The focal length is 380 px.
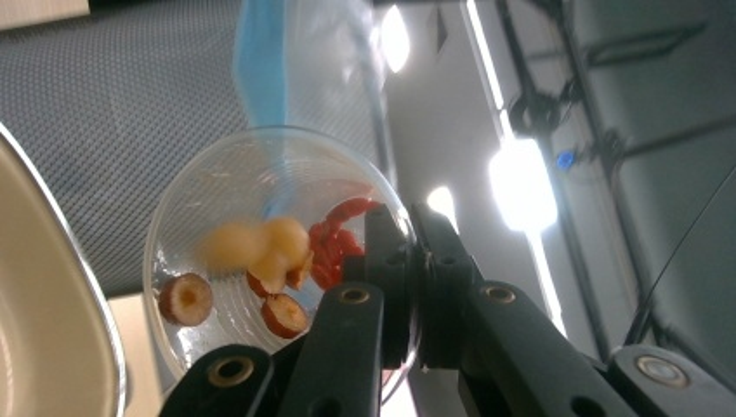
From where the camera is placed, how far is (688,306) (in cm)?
188.1

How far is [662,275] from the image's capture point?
1.93 metres

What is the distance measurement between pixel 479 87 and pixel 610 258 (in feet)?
3.75

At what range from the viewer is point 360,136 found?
0.20 meters

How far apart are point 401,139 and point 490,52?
0.71 meters

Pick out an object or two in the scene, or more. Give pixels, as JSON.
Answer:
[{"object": "cup", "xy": [261, 252]}]

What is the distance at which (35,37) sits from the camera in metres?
0.21

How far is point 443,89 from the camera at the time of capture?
2.26 m

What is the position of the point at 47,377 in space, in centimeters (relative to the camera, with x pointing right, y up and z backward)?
(-11.5, -6.1, -13.5)

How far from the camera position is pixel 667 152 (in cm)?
186.3

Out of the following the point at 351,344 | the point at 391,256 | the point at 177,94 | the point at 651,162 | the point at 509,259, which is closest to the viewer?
the point at 351,344

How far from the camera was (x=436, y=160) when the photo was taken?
7.720ft

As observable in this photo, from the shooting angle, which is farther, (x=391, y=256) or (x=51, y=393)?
(x=51, y=393)

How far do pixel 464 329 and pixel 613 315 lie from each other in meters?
2.30

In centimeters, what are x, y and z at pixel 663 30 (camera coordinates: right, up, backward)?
(154.5, 93.0, -194.3)

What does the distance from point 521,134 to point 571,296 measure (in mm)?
920

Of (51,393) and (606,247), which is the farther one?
(606,247)

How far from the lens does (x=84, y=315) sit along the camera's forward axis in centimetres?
14.3
